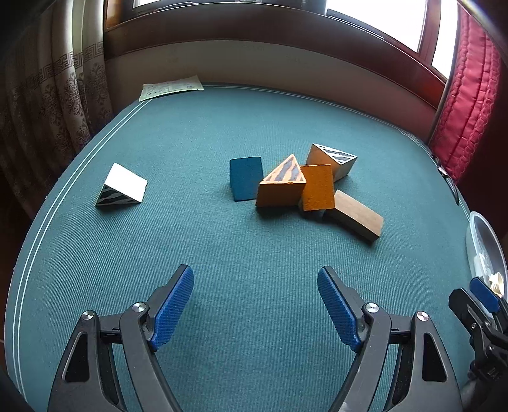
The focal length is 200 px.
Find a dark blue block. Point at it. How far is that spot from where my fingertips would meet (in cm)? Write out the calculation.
Where the fingertips would meet: at (254, 265), depth ≈ 13.1 cm
Dark blue block: at (246, 170), depth ≈ 17.5 cm
Forward = object depth − fingertip depth = 17.5 − 13.1 = 4.4 cm
Right of the fingertips ≈ -0.7 cm
Down from the fingertips ≈ -7.4 cm
Total distance = √(forward² + right² + down²) = √(4.4² + (-0.7)² + (-7.4)²) = 8.6 cm
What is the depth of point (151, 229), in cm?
15.0
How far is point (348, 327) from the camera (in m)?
0.07
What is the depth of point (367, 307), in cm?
6.8
